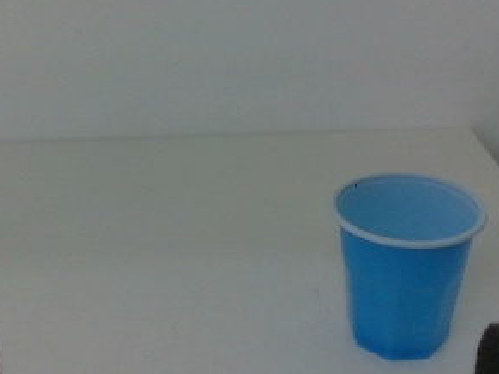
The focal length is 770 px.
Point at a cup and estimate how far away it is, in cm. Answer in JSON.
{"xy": [410, 218], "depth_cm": 39.7}
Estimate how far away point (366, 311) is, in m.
0.39
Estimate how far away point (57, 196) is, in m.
0.57
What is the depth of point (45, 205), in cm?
56.1
